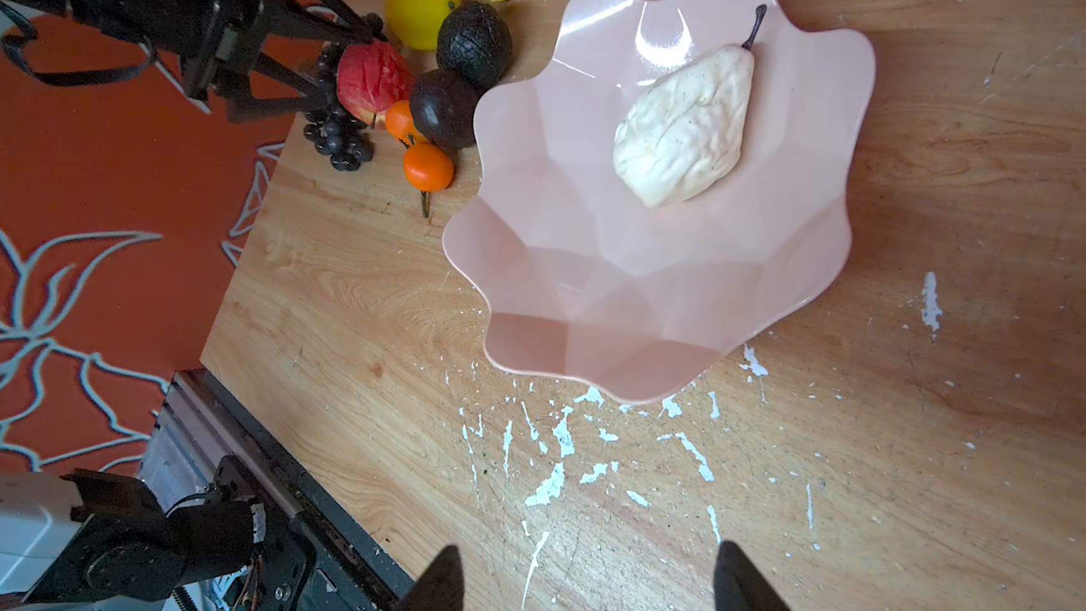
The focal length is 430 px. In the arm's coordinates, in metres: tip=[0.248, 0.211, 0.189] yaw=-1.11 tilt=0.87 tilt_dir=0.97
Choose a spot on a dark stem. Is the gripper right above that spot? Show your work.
Dark stem: at (760, 17)
Where the gripper would land: (740, 490)
Gap right in the image ≈ 0.045 m
Gap up in the image ≈ 0.234 m
Image right, in the arm's axes = (cos(yaw), sin(yaw)) = (cos(-1.11), sin(-1.11)) = (0.445, -0.896)
Image up, in the arm's axes = (-sin(yaw), cos(yaw)) = (0.896, 0.445)
Move = gap right × image right + gap up × image up = 0.045 × (0.445, -0.896) + 0.234 × (0.896, 0.445) = (0.230, 0.064) m
Target = tip + move = (0.248, 0.211) + (0.230, 0.064) = (0.478, 0.275) m
Length of the move = √(0.230² + 0.064²) = 0.239 m
Lined up (within 0.02 m)? 0.239 ≥ 0.02, so no
